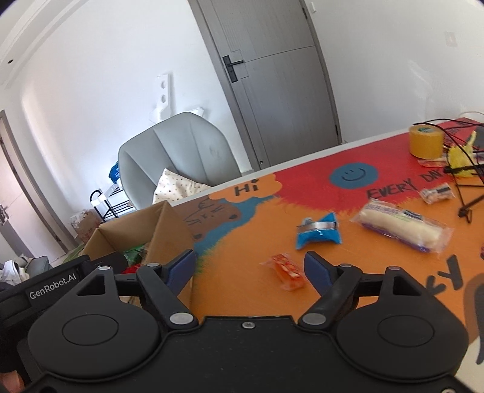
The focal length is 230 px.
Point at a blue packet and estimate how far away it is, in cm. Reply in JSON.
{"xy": [323, 229], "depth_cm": 27.4}
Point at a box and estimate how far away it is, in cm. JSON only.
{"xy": [172, 242], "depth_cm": 27.1}
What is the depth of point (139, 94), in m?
1.606
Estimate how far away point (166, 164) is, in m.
0.893
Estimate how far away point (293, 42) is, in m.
1.463
